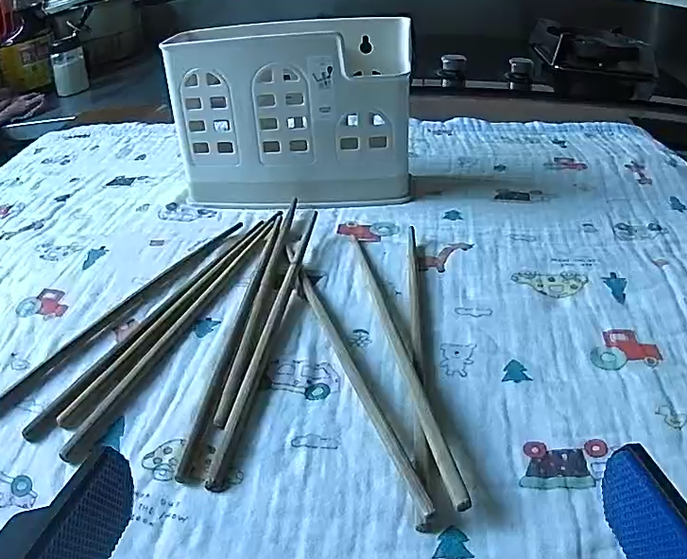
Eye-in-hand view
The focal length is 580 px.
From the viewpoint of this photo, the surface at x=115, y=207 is 50.0 cm away.
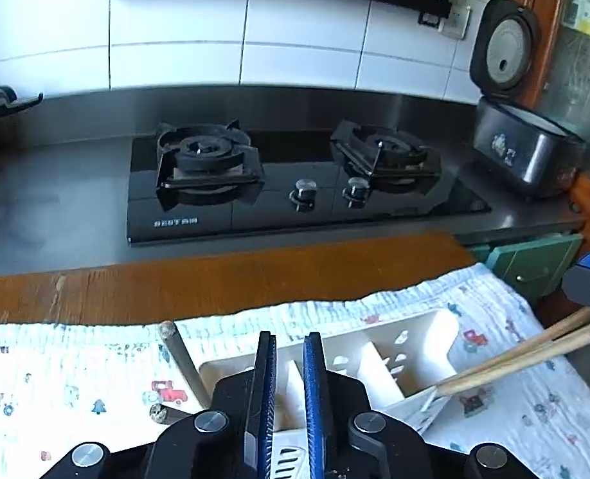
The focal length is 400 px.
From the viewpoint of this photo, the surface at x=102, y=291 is 46.1 cm away.
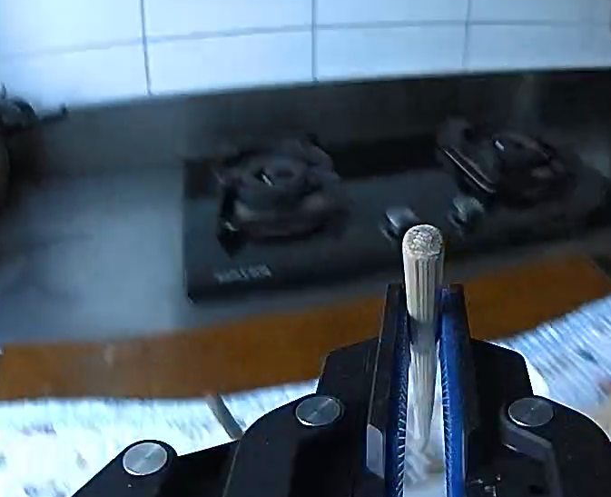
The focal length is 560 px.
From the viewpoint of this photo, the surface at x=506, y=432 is 7.7 cm away.
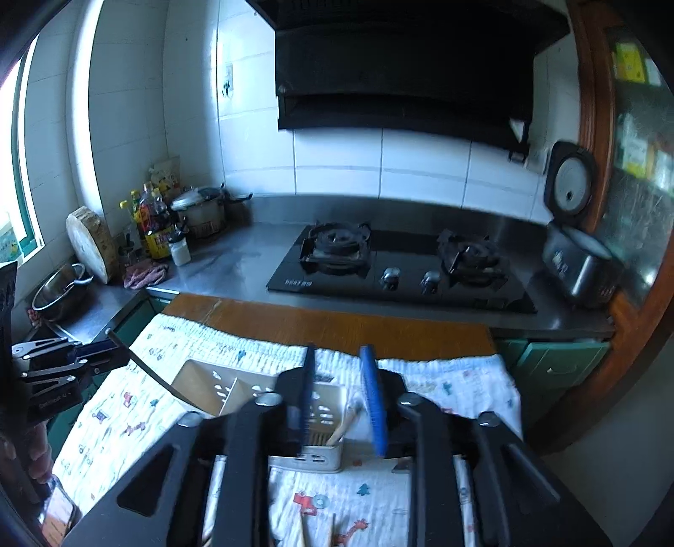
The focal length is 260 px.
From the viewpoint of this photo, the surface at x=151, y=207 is 71.6 cm away.
